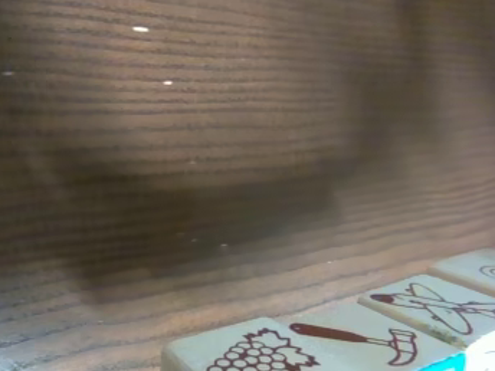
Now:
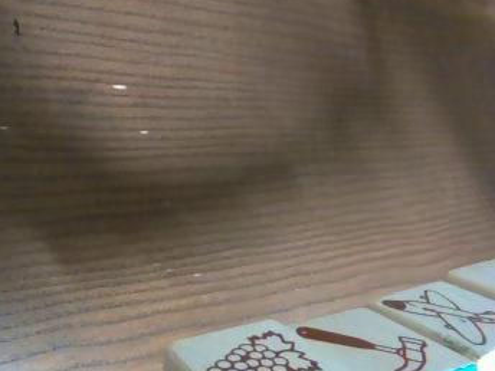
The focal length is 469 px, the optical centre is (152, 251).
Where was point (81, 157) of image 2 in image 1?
[97, 110]
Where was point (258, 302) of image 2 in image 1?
[287, 276]
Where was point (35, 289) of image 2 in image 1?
[46, 261]
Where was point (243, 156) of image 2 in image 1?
[275, 113]
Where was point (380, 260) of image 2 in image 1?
[414, 231]
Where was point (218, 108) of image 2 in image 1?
[248, 57]
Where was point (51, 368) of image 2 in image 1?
[64, 349]
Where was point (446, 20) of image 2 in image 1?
out of view
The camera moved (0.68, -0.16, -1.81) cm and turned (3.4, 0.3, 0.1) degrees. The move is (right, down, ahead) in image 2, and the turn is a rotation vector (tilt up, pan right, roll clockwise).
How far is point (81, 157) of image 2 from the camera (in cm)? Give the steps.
In image 1: (97, 110)
Lens distortion: small
With the camera's turn undone = (97, 110) rotated by (-3.4, -0.3, -0.1) degrees = (95, 140)
Parallax in y = 140 - 157 = -17 px
Pixels from centre = 140 - 251 = -111 px
Depth = (focal length · move down - pixels from centre · move ahead) / parallax = (469 · (-0.16) - (-111) · (-1.81)) / (-17) = (-75.04 - 200.91) / (-17) = -275.95 / (-17) = 16.2 cm
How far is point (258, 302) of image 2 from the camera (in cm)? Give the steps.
In image 1: (287, 276)
Lens distortion: small
With the camera's turn undone = (287, 276) rotated by (-3.4, -0.3, -0.1) degrees = (285, 304)
Parallax in x = 285 - 258 = 27 px
Pixels from centre = 285 - 152 = 133 px
Depth = (focal length · move right - pixels from centre · move ahead) / parallax = (469 · 0.68 - 133 · (-1.81)) / 27 = (318.92 - (-240.73)) / 27 = 559.65 / 27 = 20.7 cm
